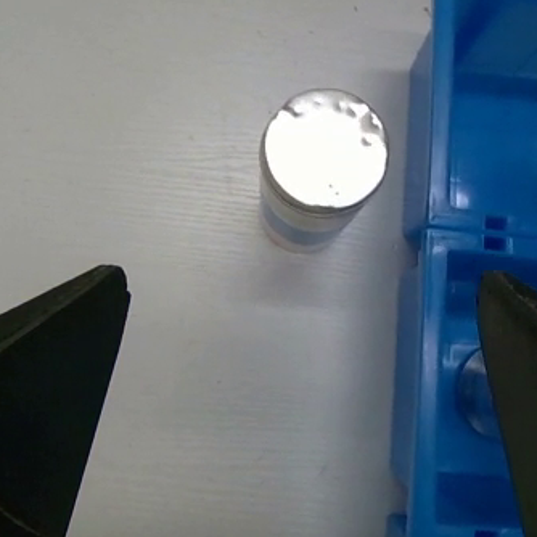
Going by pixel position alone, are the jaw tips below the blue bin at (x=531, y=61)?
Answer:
yes
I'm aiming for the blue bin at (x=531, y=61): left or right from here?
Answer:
right
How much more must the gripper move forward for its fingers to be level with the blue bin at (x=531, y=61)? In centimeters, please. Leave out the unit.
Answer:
28.0
